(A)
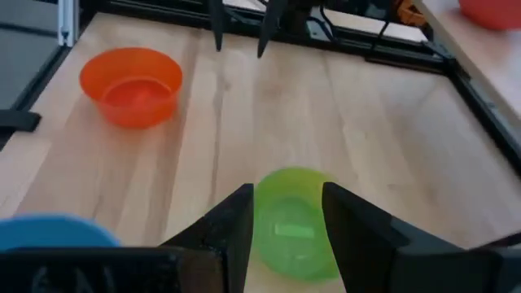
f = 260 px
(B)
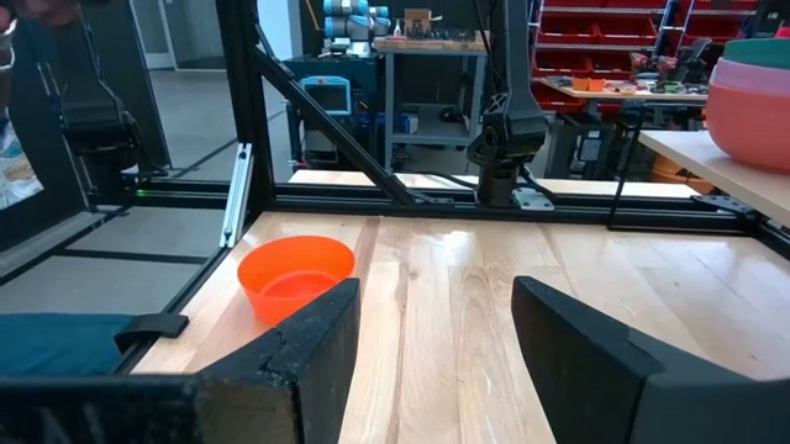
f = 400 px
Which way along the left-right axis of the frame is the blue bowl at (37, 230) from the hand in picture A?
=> left
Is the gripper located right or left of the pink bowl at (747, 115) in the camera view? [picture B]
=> left
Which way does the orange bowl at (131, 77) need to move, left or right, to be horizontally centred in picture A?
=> right
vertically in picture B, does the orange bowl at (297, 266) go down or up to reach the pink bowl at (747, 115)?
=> up
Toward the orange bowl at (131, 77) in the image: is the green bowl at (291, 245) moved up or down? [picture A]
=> up
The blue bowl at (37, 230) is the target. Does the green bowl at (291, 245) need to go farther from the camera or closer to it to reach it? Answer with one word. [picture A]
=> closer
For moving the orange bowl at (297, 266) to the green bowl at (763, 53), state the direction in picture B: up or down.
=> up
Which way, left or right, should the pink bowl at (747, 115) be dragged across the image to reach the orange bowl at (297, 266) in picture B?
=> left
